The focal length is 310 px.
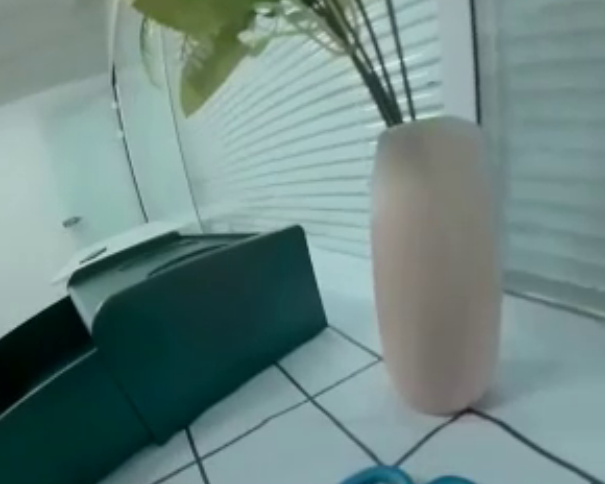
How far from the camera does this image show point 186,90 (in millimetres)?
162

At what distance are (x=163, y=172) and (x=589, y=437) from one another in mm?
1812

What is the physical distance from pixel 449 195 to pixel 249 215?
74.3cm

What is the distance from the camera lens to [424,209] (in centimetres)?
10.2

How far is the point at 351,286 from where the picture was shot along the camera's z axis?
332 millimetres

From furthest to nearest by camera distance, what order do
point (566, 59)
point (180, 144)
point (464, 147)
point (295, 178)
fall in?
1. point (180, 144)
2. point (295, 178)
3. point (566, 59)
4. point (464, 147)

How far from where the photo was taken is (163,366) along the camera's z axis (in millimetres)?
168

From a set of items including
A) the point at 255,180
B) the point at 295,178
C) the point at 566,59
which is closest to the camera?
the point at 566,59

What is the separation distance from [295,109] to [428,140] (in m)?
0.462

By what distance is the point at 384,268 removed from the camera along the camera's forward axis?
0.384ft

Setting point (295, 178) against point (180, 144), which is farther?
point (180, 144)

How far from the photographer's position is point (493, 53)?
9.01 inches

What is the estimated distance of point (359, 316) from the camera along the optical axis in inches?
10.14

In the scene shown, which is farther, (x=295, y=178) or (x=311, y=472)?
(x=295, y=178)

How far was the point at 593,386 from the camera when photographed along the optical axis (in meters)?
0.106

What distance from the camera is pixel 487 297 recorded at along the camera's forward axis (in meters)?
0.107

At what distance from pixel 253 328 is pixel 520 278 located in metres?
0.237

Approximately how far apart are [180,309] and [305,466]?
4.12 inches

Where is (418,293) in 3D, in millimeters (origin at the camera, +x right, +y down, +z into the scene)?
(41, 18, 109)

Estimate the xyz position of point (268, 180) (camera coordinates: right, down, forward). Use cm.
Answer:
(-6.9, -12.2, 67.4)

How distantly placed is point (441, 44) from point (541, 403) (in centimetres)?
30.6

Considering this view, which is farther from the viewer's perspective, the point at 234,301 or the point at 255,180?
the point at 255,180

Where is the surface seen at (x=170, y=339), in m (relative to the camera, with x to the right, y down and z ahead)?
(-0.074, 0.048, 0.171)
